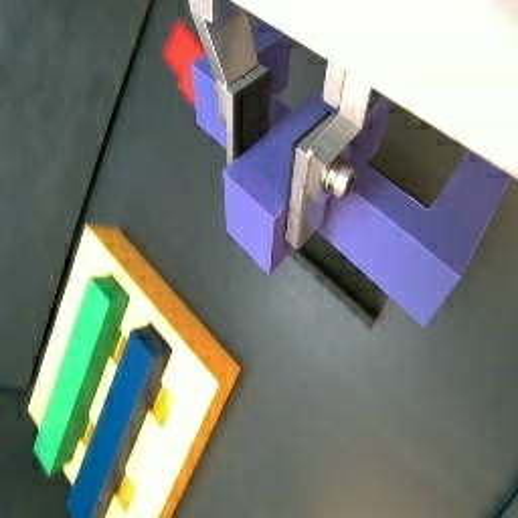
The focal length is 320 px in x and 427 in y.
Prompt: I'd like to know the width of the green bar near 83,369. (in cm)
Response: Roughly 4.5 cm

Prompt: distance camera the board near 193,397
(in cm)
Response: Roughly 33.1 cm

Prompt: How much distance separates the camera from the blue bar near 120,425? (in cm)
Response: Roughly 33.9 cm

